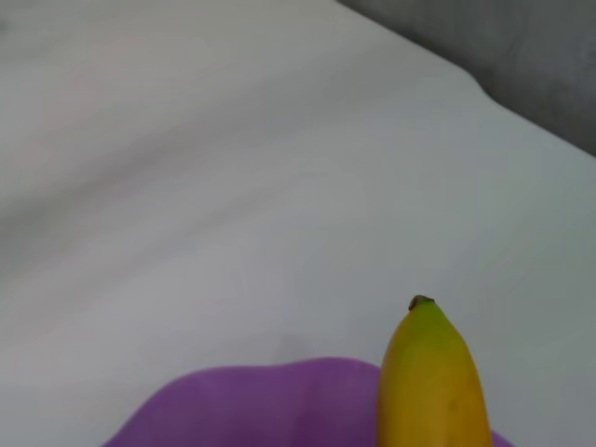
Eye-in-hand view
In this photo, of the surface at column 482, row 158 and the surface at column 569, row 346, the one closer to the camera is the surface at column 569, row 346.
The surface at column 259, row 156 is farther from the camera than the surface at column 254, row 334 by 11 centimeters.
Relative to the camera, the surface at column 8, row 295 sits at a depth of 31 centimeters.
A straight line from the surface at column 121, row 230 to the surface at column 569, row 346 would be 27 centimeters long.
The depth of the surface at column 133, row 317 is 31 centimeters.
